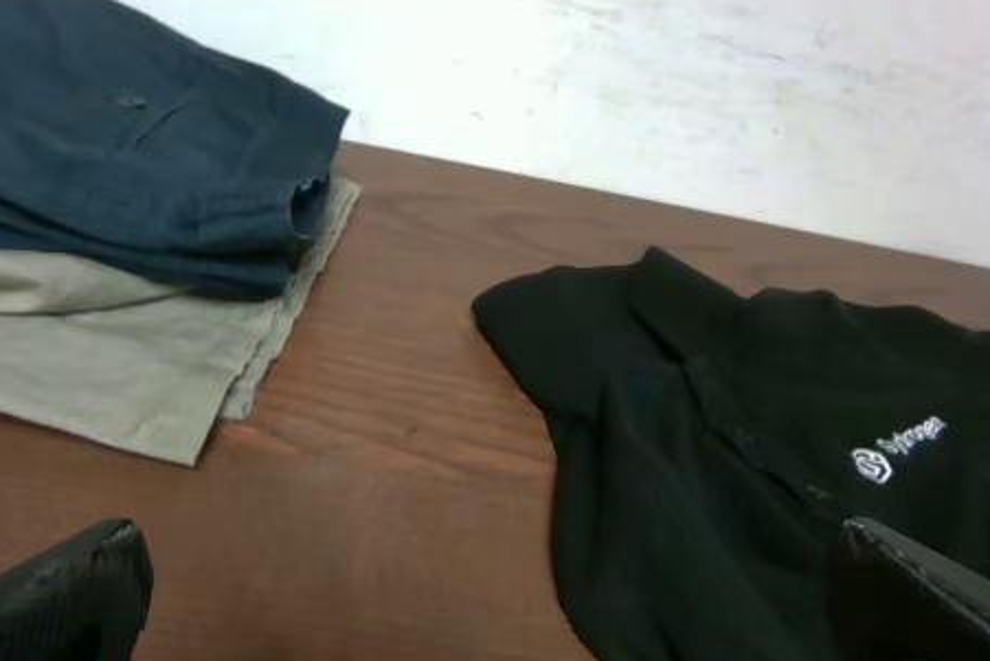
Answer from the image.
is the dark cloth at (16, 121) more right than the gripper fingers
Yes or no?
No

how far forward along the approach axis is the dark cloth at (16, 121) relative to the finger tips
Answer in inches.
10.3 in

